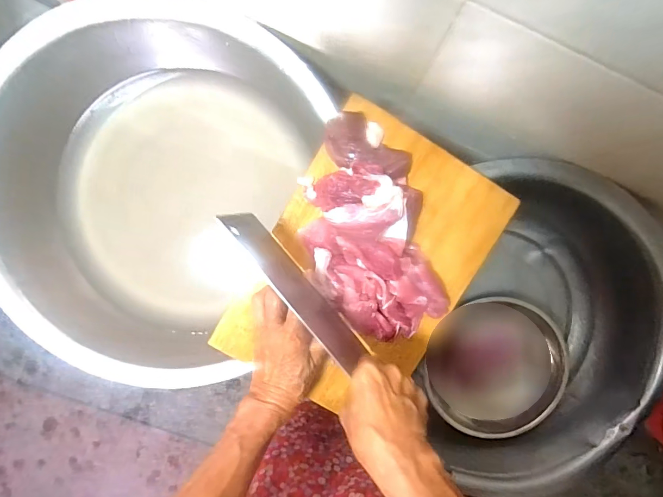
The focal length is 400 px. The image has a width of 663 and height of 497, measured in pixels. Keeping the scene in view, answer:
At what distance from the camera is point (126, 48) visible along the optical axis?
0.51m

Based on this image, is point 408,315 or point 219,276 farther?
point 219,276

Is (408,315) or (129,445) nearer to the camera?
(408,315)

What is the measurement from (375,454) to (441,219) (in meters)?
0.26

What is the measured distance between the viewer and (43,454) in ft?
4.04

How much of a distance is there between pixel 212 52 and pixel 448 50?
29.6 cm

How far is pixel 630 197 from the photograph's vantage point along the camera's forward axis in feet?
1.42

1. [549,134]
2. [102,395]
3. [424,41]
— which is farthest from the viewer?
[102,395]

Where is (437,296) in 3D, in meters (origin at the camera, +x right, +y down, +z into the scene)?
(0.120, 0.054, 0.440)

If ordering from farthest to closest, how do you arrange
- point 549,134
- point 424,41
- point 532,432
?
1. point 532,432
2. point 549,134
3. point 424,41

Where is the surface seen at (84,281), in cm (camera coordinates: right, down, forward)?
(-32.4, 4.6, 56.5)

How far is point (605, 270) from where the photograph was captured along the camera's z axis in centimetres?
54.3

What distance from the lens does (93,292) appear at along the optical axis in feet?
1.86

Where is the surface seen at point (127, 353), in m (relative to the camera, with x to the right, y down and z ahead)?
(-0.278, 0.146, 0.576)

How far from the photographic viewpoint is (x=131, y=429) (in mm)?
1181

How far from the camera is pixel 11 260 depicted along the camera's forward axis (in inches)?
20.30

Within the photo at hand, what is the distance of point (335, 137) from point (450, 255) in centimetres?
18.2

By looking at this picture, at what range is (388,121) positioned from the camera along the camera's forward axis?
0.45m

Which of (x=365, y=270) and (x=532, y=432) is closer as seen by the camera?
(x=365, y=270)

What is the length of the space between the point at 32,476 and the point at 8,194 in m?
1.09

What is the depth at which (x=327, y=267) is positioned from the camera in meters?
0.45

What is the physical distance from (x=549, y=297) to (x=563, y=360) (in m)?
0.09
